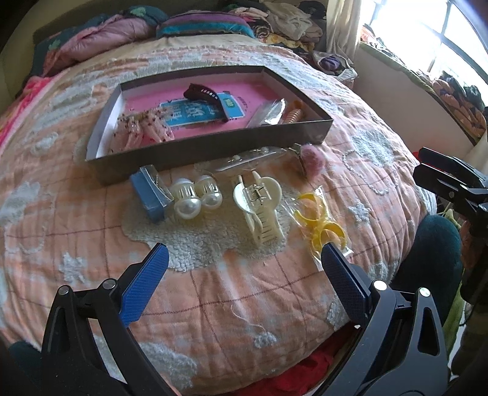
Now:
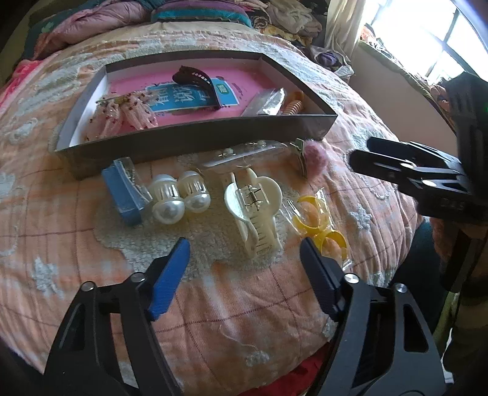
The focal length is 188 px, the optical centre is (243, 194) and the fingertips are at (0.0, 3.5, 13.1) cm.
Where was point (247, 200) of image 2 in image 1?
[252, 197]
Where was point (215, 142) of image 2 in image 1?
[225, 150]
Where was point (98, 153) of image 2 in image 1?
[124, 163]
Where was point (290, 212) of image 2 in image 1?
[292, 208]
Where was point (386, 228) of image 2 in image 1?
[386, 220]
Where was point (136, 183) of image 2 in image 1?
[159, 186]
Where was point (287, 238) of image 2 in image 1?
[290, 230]
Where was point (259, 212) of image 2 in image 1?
[263, 206]
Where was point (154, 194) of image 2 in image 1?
[175, 194]
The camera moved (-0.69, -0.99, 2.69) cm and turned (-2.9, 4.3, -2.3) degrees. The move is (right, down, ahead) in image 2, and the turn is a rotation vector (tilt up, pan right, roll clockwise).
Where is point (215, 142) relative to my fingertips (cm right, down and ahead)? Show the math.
Match in image 1: (225, 150)
Lens distortion: small
Without the rotation = (225, 150) rotated by (2.9, -4.3, 2.3) degrees = (212, 138)
Shift in y = 138 - 142 = -4 px, too small to triangulate
Depth by eye ≈ 16.8 cm
Right of the camera ≈ -2.6 cm
Down from the camera ≈ -4.8 cm
Offset = (right, down, depth) - fingertips = (-2.6, -4.8, 16.8) - (0.0, 3.5, 13.1) = (-2.6, -8.3, 3.7) cm
Would the fingertips close on that exact spot? no
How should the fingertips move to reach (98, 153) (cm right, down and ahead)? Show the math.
Match in image 1: (124, 163)
Lens distortion: too large to triangulate
Depth by eye ≈ 11.8 cm
Right of the camera ≈ -11.9 cm
Down from the camera ≈ -3.3 cm
Offset = (right, down, depth) - fingertips = (-11.9, -3.3, 11.8) - (0.0, 3.5, 13.1) = (-11.9, -6.8, -1.3) cm
Would the fingertips close on that exact spot? no
